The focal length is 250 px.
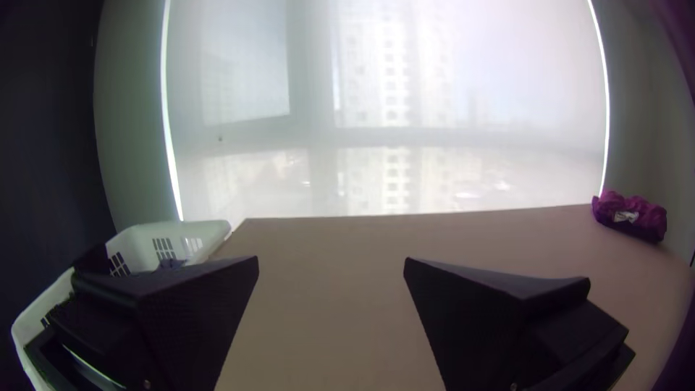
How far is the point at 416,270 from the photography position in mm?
95

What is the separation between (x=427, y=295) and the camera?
3.35 inches

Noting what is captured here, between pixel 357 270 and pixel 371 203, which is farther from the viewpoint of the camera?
pixel 371 203

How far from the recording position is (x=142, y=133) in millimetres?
777

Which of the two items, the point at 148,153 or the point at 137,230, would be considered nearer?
the point at 137,230

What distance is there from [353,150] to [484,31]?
0.617 meters

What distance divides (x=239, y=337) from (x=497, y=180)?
0.844m

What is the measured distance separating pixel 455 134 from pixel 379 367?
2.263 ft

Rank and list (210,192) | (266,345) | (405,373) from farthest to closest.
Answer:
(210,192)
(266,345)
(405,373)

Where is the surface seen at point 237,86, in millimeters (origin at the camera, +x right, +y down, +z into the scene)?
(-292, -361, 696)

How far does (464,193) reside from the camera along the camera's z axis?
73.5 cm

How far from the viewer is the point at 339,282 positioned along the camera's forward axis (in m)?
0.348

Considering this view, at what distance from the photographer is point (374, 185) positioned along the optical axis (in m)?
0.758

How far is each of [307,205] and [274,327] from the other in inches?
21.69

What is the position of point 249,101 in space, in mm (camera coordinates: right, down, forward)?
(-252, -310, 708)

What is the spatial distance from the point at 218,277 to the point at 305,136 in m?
0.695

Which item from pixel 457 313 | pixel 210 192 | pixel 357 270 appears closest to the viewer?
pixel 457 313

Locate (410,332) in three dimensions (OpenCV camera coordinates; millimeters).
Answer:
(91, 149, 242)

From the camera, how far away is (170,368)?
0.044 m

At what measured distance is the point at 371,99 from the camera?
2.232ft

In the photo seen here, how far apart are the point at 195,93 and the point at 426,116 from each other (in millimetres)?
759

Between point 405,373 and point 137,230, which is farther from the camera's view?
point 137,230

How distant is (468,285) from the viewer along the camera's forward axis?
0.062 m
